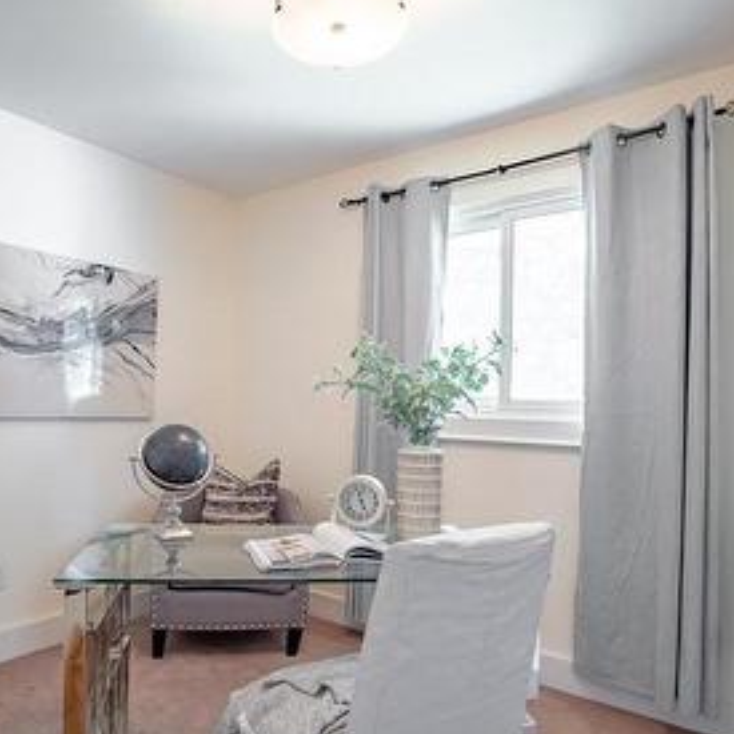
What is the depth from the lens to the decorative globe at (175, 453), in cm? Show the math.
Edges: (137, 457), (214, 457)
True size across the line of sight ≈ 23.6 cm
Size in pixels = 214 - 137 = 77 px
Focal length ≈ 570 px
Depth = focal length × true size / size in pixels = 570 × 23.6 / 77 = 174.7 cm
